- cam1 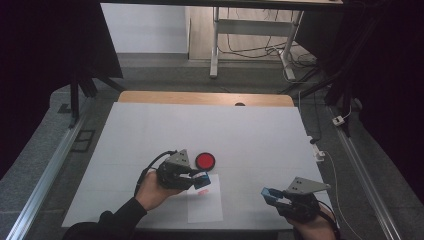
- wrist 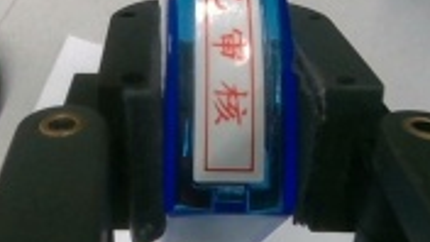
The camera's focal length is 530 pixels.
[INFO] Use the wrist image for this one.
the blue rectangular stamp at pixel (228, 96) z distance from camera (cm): 9.5
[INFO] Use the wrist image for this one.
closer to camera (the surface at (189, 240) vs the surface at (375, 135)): surface at (375, 135)
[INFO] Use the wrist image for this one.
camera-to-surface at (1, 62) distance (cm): 19.6
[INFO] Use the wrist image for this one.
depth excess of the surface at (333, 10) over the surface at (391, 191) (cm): 16.7
